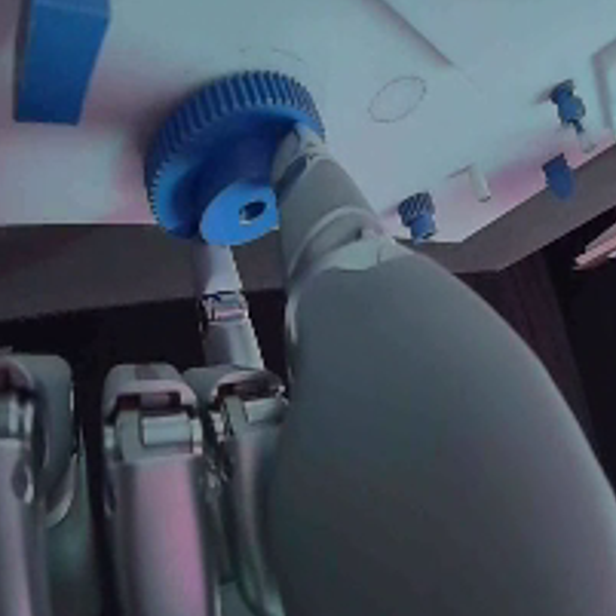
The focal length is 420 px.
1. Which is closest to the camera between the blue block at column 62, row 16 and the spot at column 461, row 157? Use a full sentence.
Between the blue block at column 62, row 16 and the spot at column 461, row 157, the one closer to the camera is the blue block at column 62, row 16.
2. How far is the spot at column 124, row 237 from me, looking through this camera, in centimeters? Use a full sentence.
The spot at column 124, row 237 sits 16 cm from the camera.
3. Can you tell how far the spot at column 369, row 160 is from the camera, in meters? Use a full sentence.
The camera is separated from the spot at column 369, row 160 by 0.18 m.
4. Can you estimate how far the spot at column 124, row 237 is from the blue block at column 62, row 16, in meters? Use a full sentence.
The 3D distance between the blue block at column 62, row 16 and the spot at column 124, row 237 comes to 0.12 m.
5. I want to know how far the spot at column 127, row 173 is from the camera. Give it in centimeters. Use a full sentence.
The spot at column 127, row 173 has a depth from the camera of 12 cm.
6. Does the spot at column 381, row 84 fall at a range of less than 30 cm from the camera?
Yes
